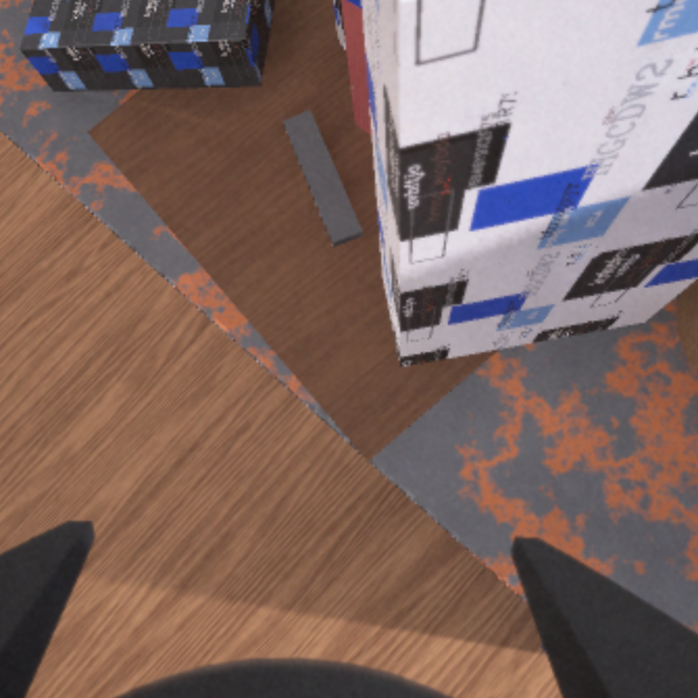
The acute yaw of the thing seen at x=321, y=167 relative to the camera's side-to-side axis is 70°.
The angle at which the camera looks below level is 72°.
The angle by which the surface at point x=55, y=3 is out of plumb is 90°.
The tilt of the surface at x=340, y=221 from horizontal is 1°.
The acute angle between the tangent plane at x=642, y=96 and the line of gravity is 0°.
